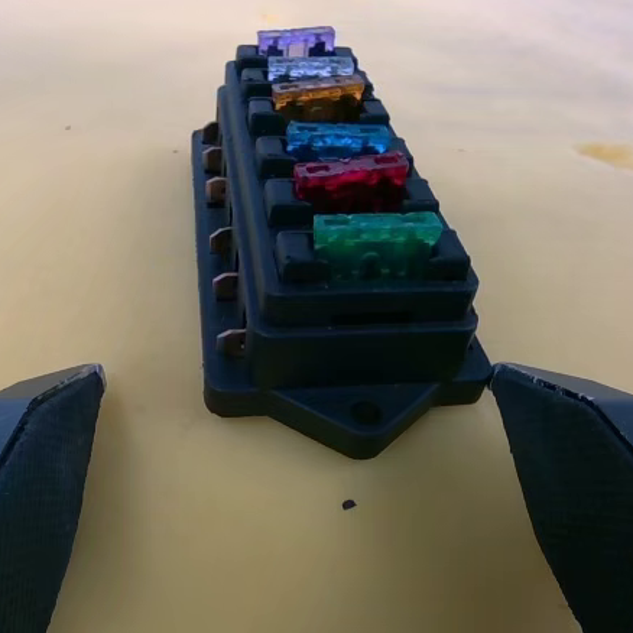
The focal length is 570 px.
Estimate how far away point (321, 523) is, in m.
0.096
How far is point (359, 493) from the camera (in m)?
0.101
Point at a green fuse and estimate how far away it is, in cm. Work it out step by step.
Position in the image: (364, 244)
Edge pixels: (315, 248), (432, 246)
Span in pixels = sqrt((432 - 315)**2 + (248 - 246)**2) = 117 px
Actual span ~ 2.0 cm
Depth = focal length * actual span / span in pixels = 570 * 2.0 / 117 = 9.7 cm
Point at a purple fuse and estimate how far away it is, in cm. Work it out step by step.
Position in the image: (281, 42)
Edge pixels: (259, 45), (333, 39)
Span in pixels = sqrt((333 - 259)**2 + (45 - 39)**2) = 74 px
Actual span ~ 1.9 cm
Depth = focal length * actual span / span in pixels = 570 * 1.9 / 74 = 14.6 cm
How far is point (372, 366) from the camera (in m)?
0.099
